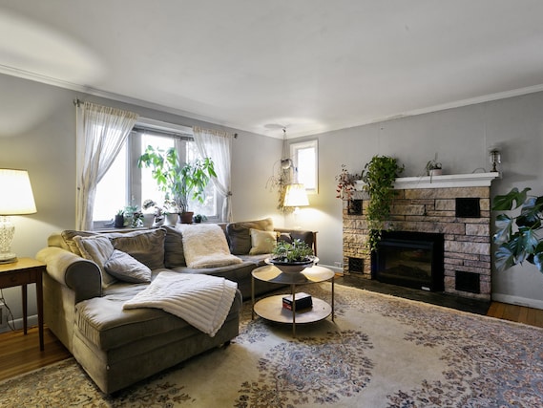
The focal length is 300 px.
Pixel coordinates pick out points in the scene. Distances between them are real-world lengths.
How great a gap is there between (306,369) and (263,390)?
0.37m

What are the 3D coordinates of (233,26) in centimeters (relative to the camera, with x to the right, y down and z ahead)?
(-27, -127, 213)

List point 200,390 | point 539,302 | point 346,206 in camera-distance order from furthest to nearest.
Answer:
point 346,206, point 539,302, point 200,390

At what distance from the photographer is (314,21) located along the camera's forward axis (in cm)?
206

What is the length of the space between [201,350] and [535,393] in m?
2.14

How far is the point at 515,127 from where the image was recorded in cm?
337

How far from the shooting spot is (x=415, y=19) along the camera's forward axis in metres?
2.04

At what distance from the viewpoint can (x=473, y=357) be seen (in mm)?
2183

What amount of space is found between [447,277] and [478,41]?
2684 mm

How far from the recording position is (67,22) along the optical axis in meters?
2.09

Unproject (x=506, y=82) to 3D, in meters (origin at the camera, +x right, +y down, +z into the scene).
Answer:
(2.49, -1.28, 3.13)

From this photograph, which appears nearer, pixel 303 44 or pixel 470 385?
pixel 470 385

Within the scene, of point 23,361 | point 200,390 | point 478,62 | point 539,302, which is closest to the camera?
point 200,390

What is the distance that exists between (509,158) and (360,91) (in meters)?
1.89

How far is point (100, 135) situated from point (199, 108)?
1.26m

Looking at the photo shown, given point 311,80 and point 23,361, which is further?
point 311,80

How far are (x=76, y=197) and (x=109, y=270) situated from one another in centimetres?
113

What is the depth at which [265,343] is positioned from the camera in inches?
95.5

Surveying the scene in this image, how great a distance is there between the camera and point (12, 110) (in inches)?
110

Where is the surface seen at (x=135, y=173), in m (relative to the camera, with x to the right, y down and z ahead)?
(-1.69, -0.38, 3.72)

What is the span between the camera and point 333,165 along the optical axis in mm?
4910

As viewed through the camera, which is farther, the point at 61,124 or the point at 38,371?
the point at 61,124

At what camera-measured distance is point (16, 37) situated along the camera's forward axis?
2.27 meters
